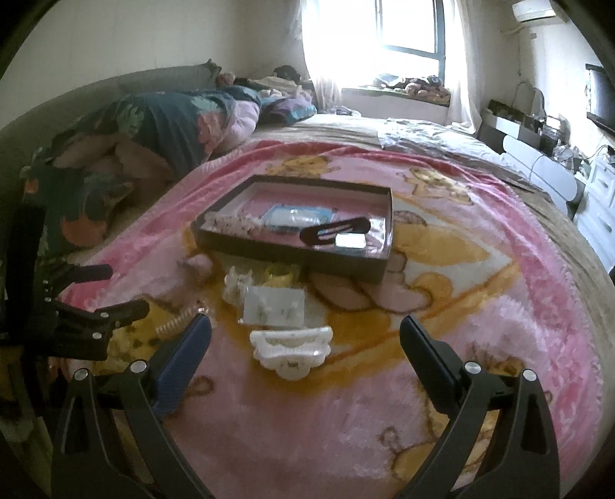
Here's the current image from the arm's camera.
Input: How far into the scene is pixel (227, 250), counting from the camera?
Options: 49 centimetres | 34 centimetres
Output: 34 centimetres
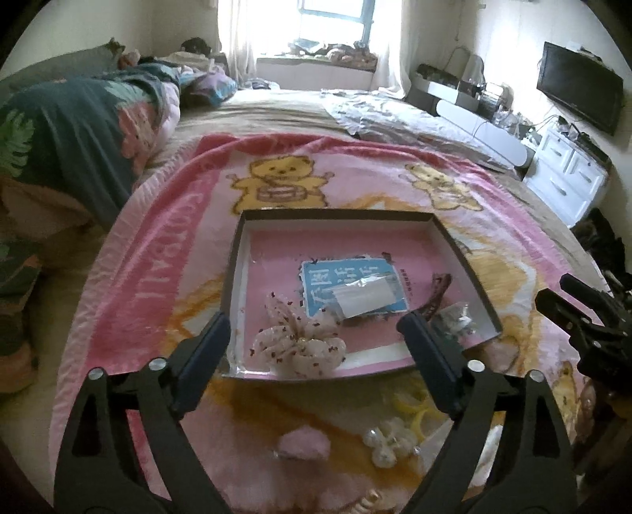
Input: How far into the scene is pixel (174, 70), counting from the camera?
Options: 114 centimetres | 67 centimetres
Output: 67 centimetres
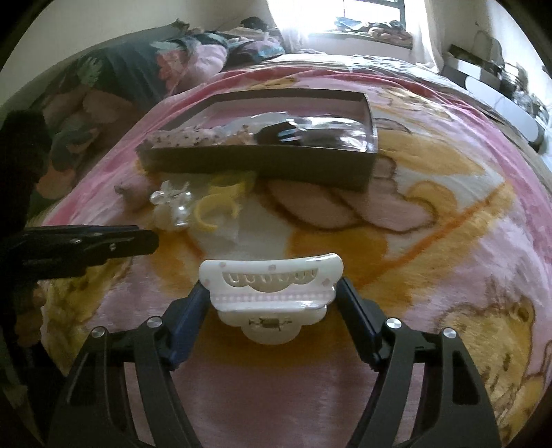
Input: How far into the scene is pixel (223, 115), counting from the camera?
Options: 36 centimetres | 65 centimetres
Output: 36 centimetres
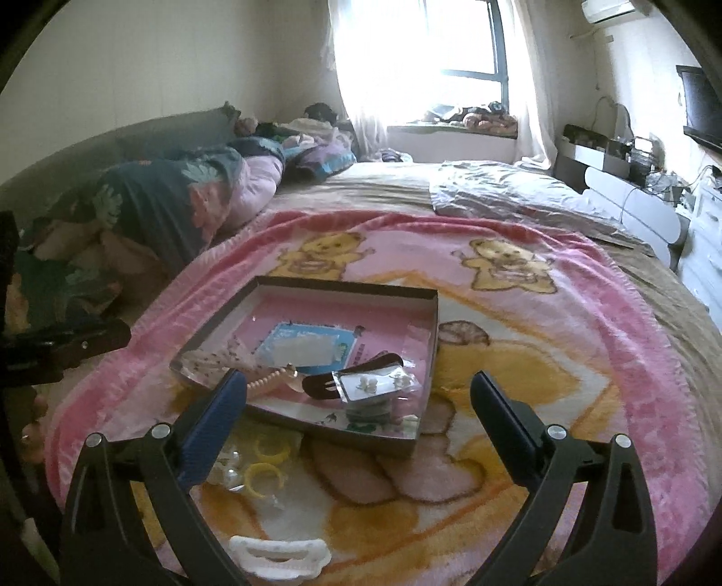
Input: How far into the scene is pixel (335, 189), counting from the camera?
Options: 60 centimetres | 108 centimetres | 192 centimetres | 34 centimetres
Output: 108 centimetres
